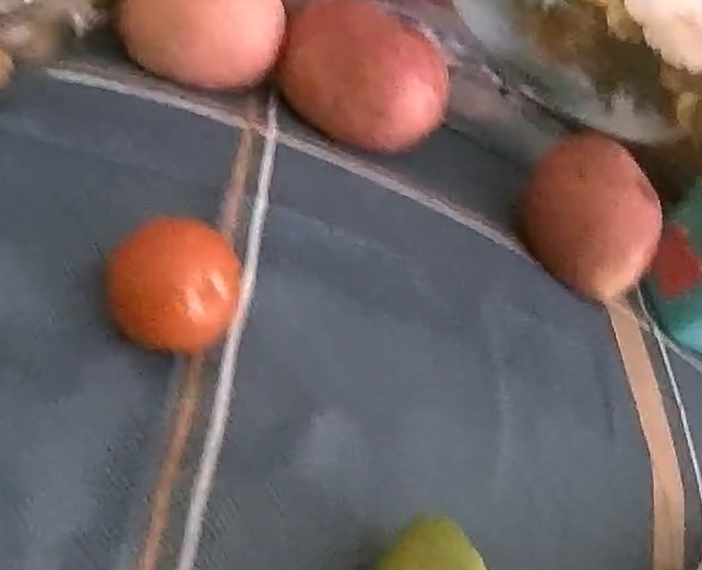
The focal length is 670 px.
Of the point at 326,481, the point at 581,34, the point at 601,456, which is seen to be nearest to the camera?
the point at 326,481

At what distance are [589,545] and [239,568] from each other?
0.459 ft

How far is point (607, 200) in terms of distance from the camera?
29.9cm

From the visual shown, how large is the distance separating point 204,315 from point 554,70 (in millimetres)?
271

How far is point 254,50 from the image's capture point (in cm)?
27.5

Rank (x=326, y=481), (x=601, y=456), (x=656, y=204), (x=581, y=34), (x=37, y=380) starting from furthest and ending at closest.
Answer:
(x=581, y=34), (x=656, y=204), (x=601, y=456), (x=326, y=481), (x=37, y=380)

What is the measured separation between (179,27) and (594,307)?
22.8 centimetres

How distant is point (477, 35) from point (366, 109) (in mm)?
104

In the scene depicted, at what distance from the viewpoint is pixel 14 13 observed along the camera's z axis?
200 millimetres

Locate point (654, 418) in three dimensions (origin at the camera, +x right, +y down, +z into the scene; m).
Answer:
(0.148, 0.051, 0.296)

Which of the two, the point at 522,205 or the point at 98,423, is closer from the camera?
the point at 98,423

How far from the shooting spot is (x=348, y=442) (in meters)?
0.200

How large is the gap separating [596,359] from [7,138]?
10.24 inches

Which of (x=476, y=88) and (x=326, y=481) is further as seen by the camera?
(x=476, y=88)

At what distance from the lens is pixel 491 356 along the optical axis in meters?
0.259

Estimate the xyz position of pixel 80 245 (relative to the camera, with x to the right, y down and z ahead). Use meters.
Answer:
(-0.083, -0.015, 0.199)

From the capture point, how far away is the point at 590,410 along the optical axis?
272mm

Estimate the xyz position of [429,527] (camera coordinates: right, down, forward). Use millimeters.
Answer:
(23, 63, 170)

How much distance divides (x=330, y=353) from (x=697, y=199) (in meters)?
0.271

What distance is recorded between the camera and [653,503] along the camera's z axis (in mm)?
258

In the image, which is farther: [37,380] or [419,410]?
[419,410]

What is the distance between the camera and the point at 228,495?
17.0cm

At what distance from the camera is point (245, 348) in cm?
20.3
